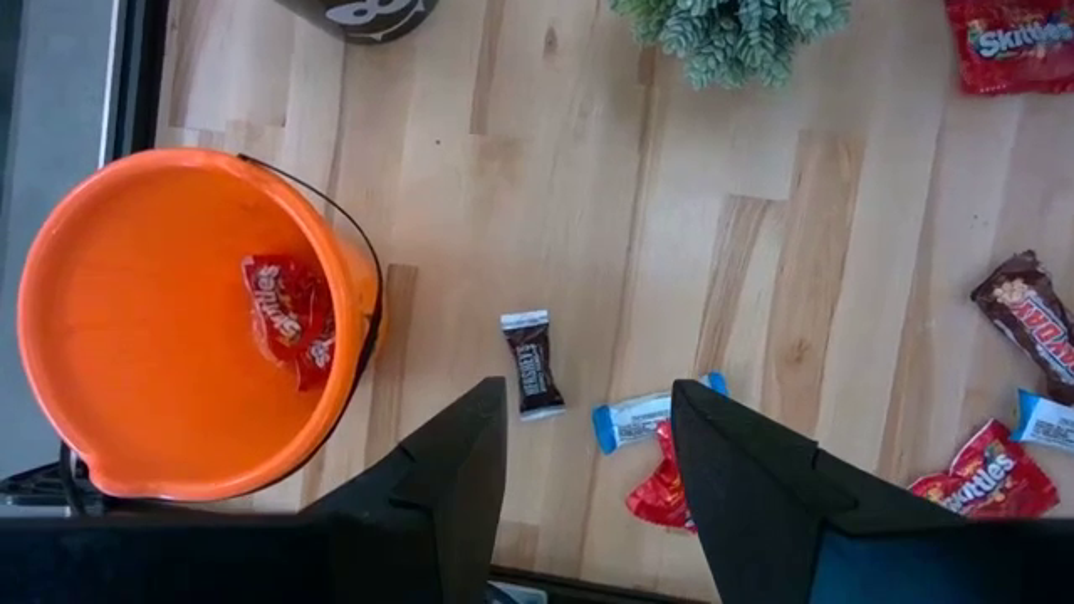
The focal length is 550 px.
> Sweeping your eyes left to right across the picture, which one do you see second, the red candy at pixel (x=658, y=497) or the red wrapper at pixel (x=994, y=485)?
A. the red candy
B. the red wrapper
B. the red wrapper
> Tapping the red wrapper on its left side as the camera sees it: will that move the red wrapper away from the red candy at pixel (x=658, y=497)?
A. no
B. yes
B. yes
